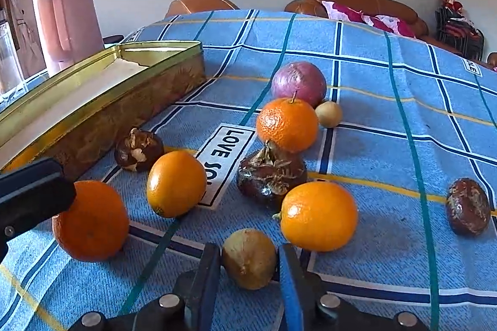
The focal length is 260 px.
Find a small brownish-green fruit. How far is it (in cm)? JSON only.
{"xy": [250, 259], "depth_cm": 10.9}
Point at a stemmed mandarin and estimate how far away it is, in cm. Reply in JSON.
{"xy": [288, 125], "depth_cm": 17.6}
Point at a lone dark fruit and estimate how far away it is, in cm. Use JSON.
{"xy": [468, 206], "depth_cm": 12.1}
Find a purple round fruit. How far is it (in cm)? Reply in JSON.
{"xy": [299, 83], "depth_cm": 20.5}
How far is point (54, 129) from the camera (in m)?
0.156
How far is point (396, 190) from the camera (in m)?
0.162
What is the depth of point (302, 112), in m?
0.179
